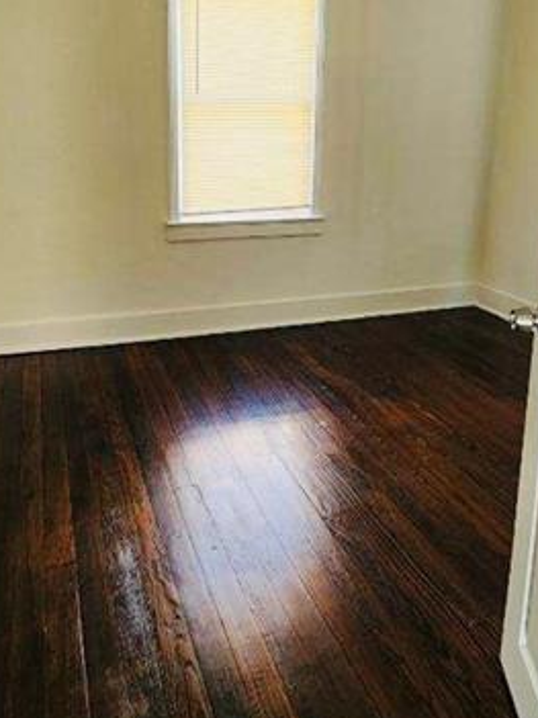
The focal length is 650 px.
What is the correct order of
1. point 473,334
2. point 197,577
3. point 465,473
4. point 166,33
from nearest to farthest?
point 197,577 → point 465,473 → point 166,33 → point 473,334

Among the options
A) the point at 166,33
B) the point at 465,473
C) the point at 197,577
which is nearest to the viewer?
the point at 197,577

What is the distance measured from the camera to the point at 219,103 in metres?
3.47

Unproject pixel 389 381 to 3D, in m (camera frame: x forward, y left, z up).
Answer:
(3.32, -0.61, -0.08)

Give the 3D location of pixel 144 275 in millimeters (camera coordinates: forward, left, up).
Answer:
(3665, 716, 512)

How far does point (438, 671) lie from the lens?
5.54 ft

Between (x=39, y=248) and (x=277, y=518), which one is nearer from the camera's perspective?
(x=277, y=518)

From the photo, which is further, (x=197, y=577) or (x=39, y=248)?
(x=39, y=248)

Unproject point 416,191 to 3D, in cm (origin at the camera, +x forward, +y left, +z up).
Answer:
(413, -97, 113)

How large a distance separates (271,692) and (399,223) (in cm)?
316

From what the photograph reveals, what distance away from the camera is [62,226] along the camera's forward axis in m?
3.41

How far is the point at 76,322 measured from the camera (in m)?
3.60

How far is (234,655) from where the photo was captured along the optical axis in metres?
1.72

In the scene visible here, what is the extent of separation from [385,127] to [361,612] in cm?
298

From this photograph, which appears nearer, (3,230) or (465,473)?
(465,473)

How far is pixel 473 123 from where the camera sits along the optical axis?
13.4 feet

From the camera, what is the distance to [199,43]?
332 cm

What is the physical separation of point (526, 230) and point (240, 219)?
1797 mm

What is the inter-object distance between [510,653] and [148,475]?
134 centimetres

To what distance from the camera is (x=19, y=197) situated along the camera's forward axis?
3.29 m

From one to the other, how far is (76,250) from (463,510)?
236 centimetres

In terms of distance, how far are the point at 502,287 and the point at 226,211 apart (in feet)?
6.31

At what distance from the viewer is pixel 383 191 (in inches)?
159
